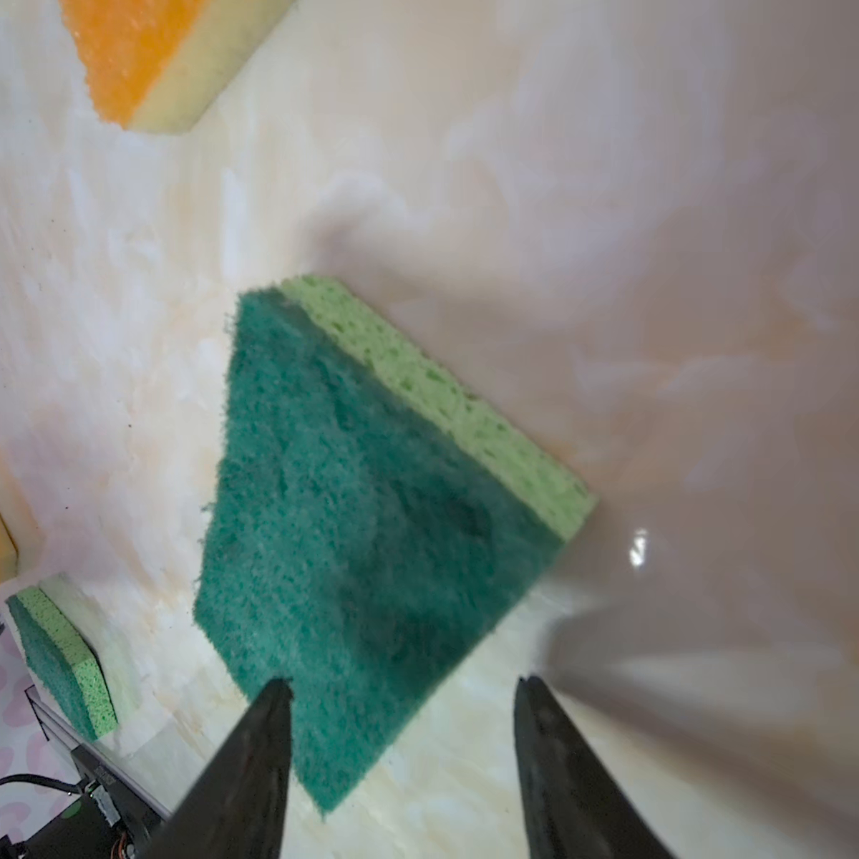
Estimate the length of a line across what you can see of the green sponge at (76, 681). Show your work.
Real span ≈ 12.8 cm
Opposite edges: (14, 595), (111, 729)
Span in pixels = √((111 − 14)² + (729 − 595)²) = 165 px
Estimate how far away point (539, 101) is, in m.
0.070
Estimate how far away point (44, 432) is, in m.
0.262
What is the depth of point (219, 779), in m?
0.068
